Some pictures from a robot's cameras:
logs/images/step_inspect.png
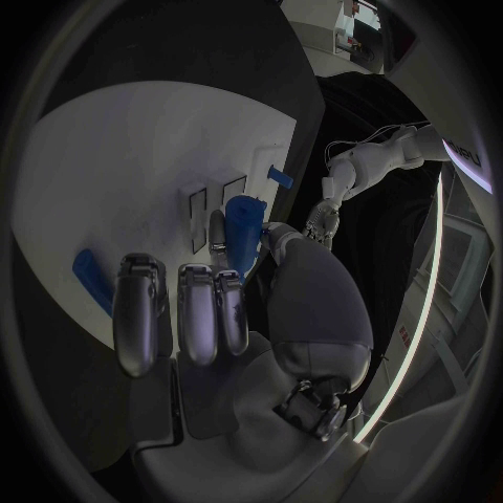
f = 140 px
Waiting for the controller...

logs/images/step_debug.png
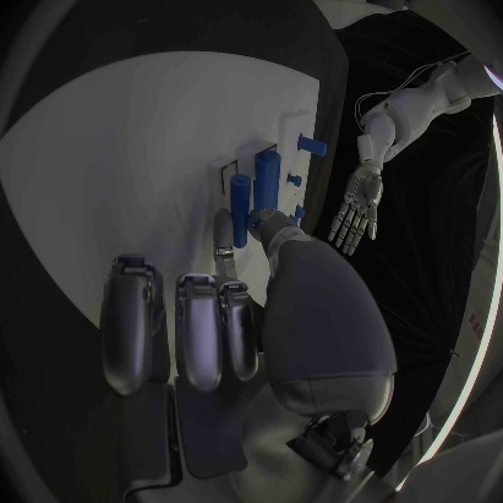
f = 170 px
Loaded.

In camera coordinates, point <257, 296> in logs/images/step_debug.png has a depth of 12.2 inches.
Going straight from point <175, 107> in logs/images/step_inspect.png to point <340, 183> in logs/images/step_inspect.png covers 16.8 inches.
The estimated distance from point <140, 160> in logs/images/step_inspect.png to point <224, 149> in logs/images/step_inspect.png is 3.2 inches.
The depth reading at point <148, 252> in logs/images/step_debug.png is 3.8 inches.
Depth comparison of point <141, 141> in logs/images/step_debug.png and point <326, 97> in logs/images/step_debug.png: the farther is point <326, 97> in logs/images/step_debug.png.
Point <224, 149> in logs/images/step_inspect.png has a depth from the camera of 4.9 inches.
